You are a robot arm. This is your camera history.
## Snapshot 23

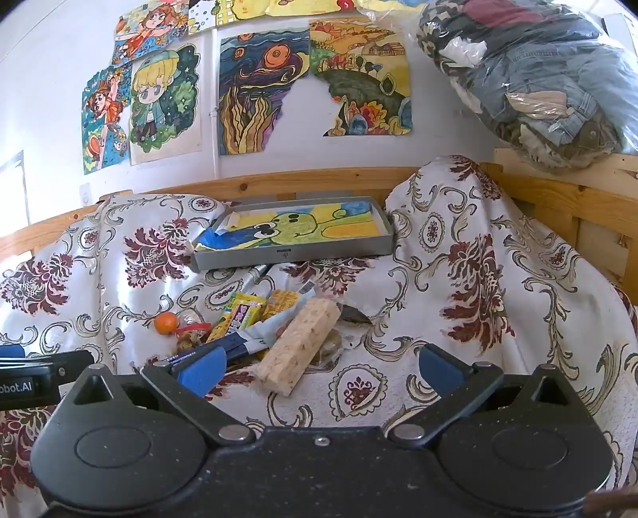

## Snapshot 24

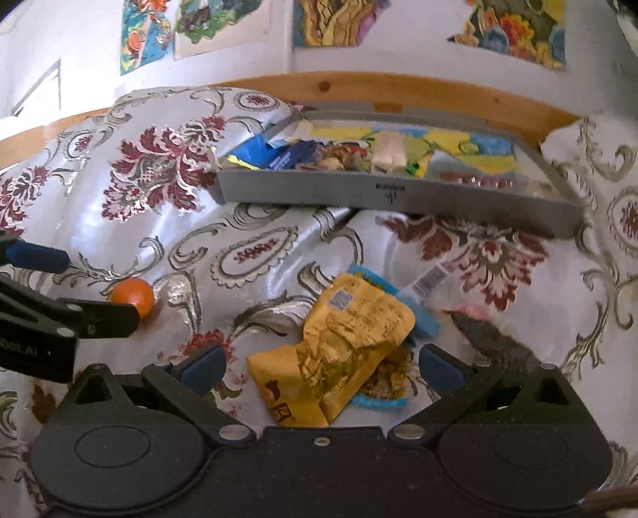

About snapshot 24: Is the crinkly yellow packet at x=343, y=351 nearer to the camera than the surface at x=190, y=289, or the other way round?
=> crinkly yellow packet at x=343, y=351
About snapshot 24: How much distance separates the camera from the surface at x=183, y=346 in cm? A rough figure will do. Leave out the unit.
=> 19
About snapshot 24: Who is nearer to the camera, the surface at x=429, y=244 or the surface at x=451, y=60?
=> surface at x=429, y=244
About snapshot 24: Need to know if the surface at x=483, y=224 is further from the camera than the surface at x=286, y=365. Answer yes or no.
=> yes
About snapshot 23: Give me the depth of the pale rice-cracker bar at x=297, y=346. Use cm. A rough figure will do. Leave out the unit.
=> 30
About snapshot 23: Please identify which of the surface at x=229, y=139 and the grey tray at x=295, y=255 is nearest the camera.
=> grey tray at x=295, y=255
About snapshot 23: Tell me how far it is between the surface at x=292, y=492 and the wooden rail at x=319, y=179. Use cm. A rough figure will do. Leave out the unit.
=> 72
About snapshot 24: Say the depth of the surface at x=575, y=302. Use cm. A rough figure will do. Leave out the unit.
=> 16
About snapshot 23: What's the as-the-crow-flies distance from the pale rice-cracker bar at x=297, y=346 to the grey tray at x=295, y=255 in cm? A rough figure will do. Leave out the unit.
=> 22
